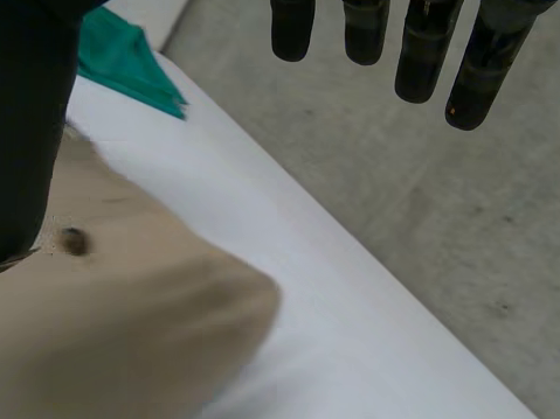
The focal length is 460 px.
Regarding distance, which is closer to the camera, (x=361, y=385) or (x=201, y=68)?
(x=361, y=385)

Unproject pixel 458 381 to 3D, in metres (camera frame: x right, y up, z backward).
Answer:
(0.204, -0.196, -0.518)

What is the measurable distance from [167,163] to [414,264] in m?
0.392

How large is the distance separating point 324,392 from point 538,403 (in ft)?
1.369

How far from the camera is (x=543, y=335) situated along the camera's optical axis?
1.942 ft

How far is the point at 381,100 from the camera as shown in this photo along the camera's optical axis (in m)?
0.715

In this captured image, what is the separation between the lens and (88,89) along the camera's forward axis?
20.49 inches

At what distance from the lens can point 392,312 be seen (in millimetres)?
559

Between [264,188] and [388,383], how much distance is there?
0.320m

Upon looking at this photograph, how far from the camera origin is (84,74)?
54.4cm

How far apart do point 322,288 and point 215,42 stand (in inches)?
23.45

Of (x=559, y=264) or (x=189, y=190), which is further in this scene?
(x=559, y=264)

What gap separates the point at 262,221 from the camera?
1.742ft

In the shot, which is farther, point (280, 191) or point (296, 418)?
point (280, 191)

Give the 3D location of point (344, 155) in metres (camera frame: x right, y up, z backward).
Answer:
(0.102, 0.085, -0.744)

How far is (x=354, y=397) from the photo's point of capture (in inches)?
13.91

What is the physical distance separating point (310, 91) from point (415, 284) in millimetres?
356

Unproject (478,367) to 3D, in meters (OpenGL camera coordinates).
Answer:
(0.263, -0.209, -0.601)

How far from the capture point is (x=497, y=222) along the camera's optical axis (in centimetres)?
62.5

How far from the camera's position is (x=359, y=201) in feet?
2.390

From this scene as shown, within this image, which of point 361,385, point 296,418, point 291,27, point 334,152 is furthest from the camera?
point 334,152

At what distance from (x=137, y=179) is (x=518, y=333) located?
521 mm

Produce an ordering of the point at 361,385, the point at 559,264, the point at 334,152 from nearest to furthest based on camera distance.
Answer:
the point at 361,385 → the point at 559,264 → the point at 334,152
